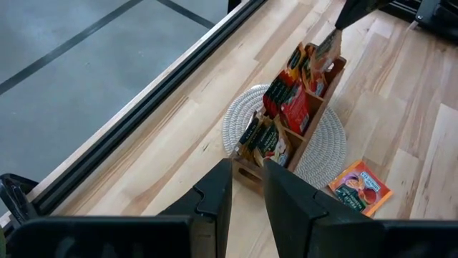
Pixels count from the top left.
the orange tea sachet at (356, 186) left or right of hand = right
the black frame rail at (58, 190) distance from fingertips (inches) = 12.2
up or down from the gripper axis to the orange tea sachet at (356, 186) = down
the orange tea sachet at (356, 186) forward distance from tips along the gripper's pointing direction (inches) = 7.6
